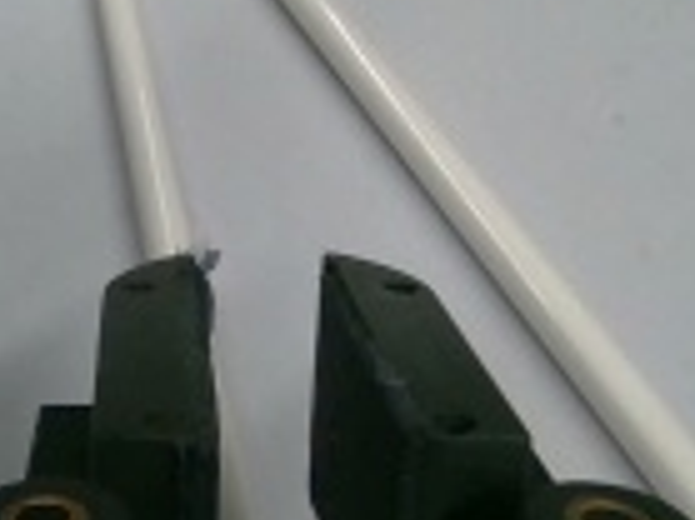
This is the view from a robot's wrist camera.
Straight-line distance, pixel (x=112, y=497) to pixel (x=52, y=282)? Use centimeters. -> Roughly 6.9 cm
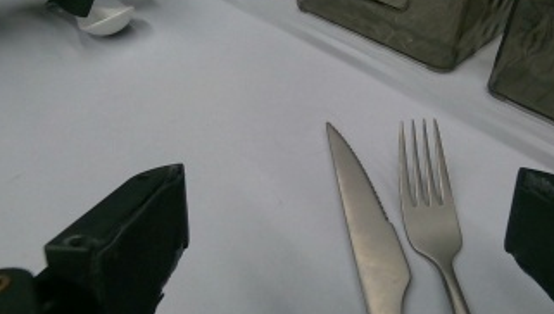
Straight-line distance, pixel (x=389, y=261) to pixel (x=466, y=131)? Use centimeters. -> Roughly 9.0 cm
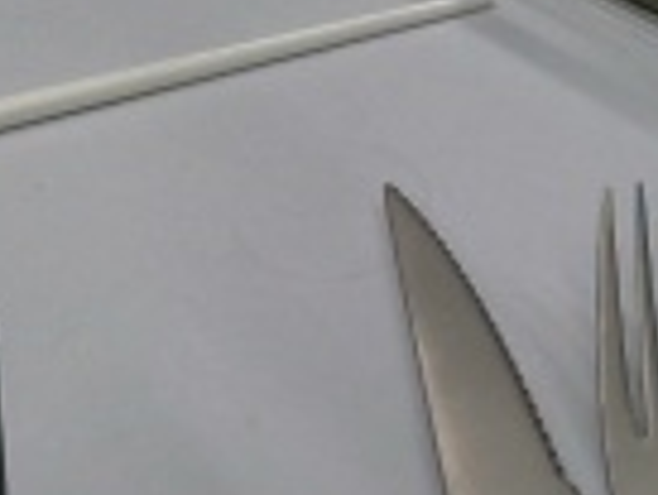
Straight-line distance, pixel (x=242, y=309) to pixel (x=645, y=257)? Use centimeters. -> Roughly 7.2 cm
